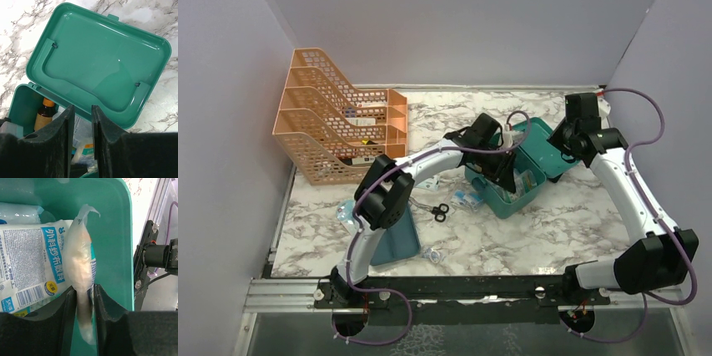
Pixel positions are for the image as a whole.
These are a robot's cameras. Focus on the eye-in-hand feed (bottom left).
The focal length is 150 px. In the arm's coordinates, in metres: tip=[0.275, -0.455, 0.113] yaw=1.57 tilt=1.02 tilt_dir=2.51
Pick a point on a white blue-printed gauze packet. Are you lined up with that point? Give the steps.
White blue-printed gauze packet: at (20, 263)
Spot straight below the gripper: (60, 280)
Gap right in the image ≈ -0.047 m
Gap up in the image ≈ 0.025 m
Image right, in the arm's axes = (cos(yaw), sin(yaw)) = (cos(1.57), sin(1.57)) = (0.001, 1.000)
Image up, in the arm's axes = (-sin(yaw), cos(yaw)) = (-1.000, 0.001)
Move = gap right × image right + gap up × image up = -0.047 × (0.001, 1.000) + 0.025 × (-1.000, 0.001) = (-0.025, -0.047) m
Target = tip + move = (0.275, -0.455) + (-0.025, -0.047) = (0.250, -0.502) m
Length of the move = √((-0.025)² + (-0.047)²) = 0.053 m
Lined up (within 0.02 m)? 0.053 ≥ 0.02, so no
